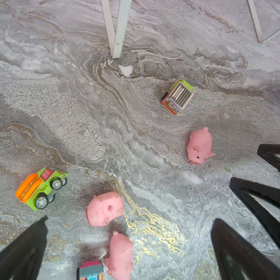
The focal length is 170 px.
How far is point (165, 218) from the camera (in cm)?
23.6
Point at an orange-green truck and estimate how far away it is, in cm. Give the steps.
Position in the image: (41, 188)
Opposite edges: (28, 175), (54, 195)
Span in the image = √((54 − 28)² + (195 − 175)²) = 33 px
Physical span ≈ 3.5 cm
Depth = focal length × physical span / span in the image = 170 × 3.5 / 33 = 18.0 cm
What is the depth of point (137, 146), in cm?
24.3
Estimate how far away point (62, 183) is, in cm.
19.2
